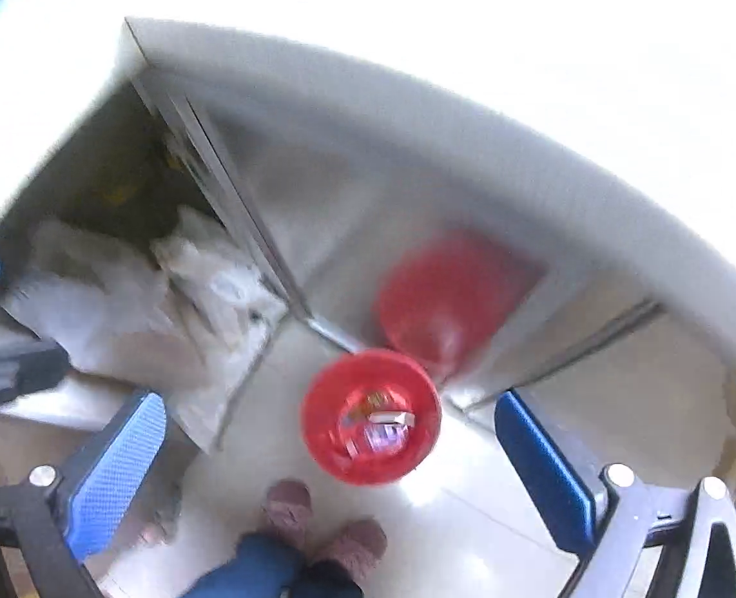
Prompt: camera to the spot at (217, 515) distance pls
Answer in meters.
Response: That's 0.709 meters.

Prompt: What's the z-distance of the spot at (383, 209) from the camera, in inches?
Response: About 9.5 inches from the camera.

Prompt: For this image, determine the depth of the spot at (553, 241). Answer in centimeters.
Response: 15.5 centimeters from the camera.

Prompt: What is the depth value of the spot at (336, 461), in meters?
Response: 0.607 meters from the camera.

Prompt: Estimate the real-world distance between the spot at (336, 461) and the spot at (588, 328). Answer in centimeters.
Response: They're about 50.2 centimeters apart.

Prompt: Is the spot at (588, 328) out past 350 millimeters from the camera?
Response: No

